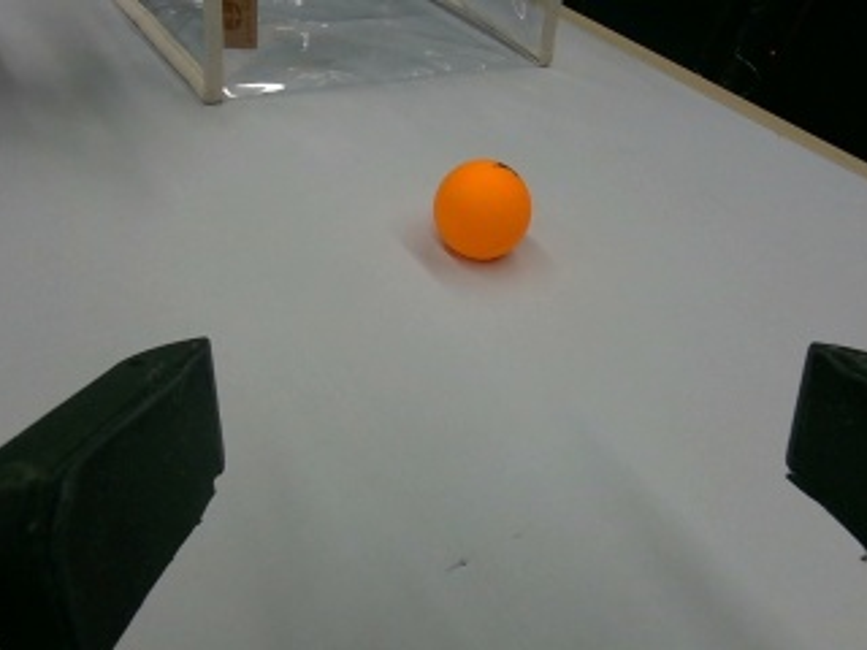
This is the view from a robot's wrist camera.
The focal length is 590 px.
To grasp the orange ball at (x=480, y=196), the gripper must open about 3.8 centimetres.
